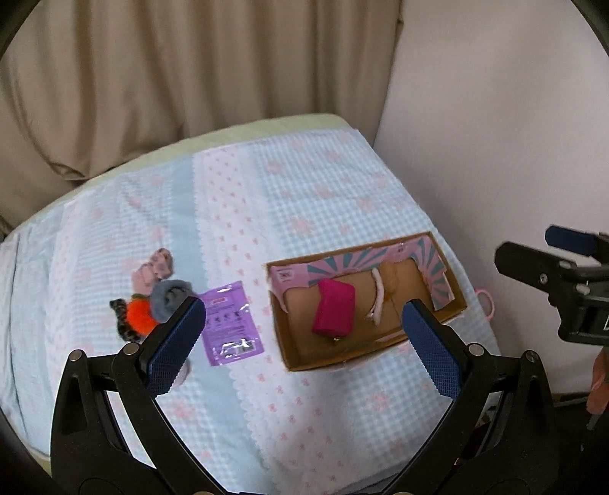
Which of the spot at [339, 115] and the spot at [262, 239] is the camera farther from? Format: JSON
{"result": "spot at [339, 115]"}
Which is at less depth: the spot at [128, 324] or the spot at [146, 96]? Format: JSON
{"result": "spot at [128, 324]"}
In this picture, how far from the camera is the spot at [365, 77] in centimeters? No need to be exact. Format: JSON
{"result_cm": 65}
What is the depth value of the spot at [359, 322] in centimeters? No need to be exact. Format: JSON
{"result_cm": 39}
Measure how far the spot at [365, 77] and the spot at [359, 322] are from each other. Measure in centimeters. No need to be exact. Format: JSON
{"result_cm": 76}
